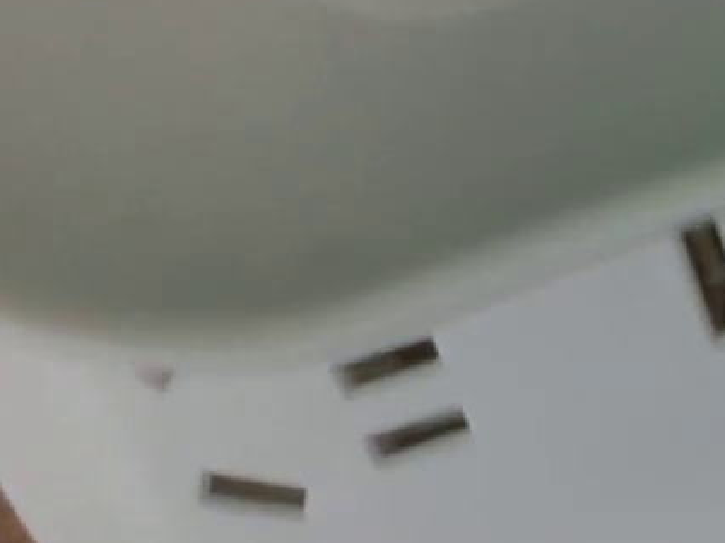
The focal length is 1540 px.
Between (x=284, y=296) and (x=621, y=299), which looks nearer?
(x=284, y=296)

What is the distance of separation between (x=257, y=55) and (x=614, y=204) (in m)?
0.046

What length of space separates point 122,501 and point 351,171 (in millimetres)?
53

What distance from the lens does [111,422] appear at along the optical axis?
12.7 cm

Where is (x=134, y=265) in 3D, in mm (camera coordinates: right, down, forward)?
(-9, 0, 67)

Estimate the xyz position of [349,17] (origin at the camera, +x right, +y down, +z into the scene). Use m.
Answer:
(-0.001, -0.018, 0.113)

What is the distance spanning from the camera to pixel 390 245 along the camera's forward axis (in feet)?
0.222

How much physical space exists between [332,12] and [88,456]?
4.1 cm

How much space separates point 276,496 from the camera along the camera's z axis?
0.412 ft

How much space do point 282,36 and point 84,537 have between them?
4.9cm

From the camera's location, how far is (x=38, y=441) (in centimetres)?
13.0

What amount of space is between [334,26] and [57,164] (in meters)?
0.042

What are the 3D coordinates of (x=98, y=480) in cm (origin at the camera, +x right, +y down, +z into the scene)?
(-2.1, 1.7, 12.9)

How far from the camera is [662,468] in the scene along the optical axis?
11.9cm

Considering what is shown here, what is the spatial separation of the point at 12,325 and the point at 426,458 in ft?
0.213

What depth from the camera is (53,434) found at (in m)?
0.129

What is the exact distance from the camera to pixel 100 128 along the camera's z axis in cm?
7.8

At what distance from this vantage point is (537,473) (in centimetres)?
12.1

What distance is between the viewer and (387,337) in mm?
61
